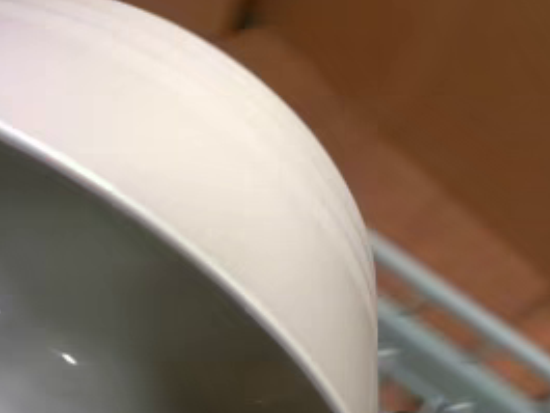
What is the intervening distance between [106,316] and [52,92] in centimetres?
9.0

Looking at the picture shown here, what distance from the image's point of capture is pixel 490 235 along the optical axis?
562mm

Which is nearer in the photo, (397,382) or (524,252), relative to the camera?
(397,382)

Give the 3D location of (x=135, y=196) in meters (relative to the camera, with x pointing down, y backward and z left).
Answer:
(-0.001, -0.069, 0.013)

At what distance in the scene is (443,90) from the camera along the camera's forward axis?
544mm

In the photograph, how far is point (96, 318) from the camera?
15.6cm

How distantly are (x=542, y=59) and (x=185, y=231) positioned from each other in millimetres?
459

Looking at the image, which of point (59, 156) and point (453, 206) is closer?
point (59, 156)

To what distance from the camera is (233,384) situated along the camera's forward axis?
0.483ft

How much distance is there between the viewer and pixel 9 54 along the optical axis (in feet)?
0.249

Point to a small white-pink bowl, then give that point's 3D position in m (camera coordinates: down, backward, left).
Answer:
[28, 225], at (0.004, -0.148, 0.050)

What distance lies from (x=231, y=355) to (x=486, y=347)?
11.07 inches

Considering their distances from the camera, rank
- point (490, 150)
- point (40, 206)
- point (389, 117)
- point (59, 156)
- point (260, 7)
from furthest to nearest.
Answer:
point (260, 7)
point (389, 117)
point (490, 150)
point (40, 206)
point (59, 156)

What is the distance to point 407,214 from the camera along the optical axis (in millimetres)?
555

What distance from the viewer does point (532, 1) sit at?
45.6cm

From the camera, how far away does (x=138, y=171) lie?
72 mm

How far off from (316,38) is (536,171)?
0.238 metres

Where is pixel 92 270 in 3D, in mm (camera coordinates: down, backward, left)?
(14, -152, 38)
